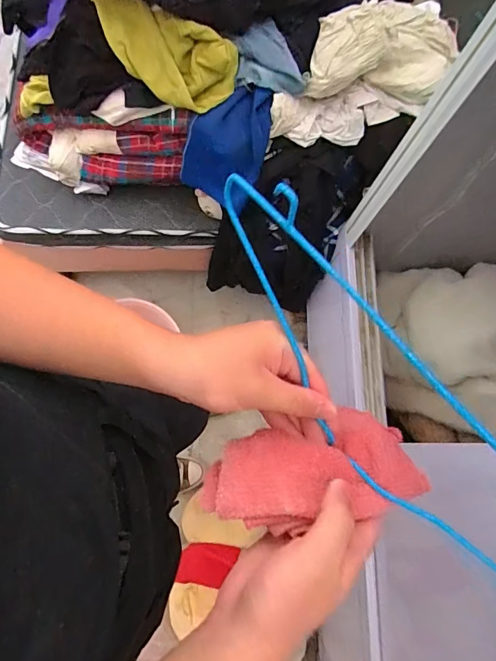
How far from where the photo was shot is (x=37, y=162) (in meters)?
1.109

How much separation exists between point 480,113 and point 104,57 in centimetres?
71.8

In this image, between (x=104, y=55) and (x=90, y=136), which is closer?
(x=104, y=55)

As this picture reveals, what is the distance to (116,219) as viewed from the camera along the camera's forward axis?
1.095 metres

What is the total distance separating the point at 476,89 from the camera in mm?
582

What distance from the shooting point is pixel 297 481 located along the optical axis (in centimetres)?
33.3

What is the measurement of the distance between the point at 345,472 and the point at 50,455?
0.724 ft

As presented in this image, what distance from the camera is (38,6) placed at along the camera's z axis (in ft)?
3.058

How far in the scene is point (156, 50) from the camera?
33.03 inches

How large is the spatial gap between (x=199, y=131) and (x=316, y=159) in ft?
0.871

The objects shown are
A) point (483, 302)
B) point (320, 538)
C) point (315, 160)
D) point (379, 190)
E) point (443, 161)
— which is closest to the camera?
point (320, 538)

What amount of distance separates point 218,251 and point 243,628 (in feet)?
3.749

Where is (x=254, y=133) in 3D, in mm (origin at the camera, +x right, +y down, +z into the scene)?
(10, -427, 927)

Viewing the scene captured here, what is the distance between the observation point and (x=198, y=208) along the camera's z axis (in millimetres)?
1091

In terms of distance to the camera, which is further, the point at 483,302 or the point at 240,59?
the point at 483,302

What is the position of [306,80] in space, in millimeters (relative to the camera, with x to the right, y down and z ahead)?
(113, -501, 868)

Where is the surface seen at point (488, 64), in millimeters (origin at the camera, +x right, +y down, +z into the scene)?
(290, -325, 549)

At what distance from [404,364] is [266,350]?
93.0 centimetres

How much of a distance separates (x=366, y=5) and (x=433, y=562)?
3.962ft

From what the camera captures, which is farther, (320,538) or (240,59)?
(240,59)

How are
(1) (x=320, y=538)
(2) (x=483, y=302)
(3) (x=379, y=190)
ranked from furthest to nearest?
(2) (x=483, y=302), (3) (x=379, y=190), (1) (x=320, y=538)

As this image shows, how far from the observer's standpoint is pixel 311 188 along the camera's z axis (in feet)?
3.317

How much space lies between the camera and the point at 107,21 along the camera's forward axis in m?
0.808
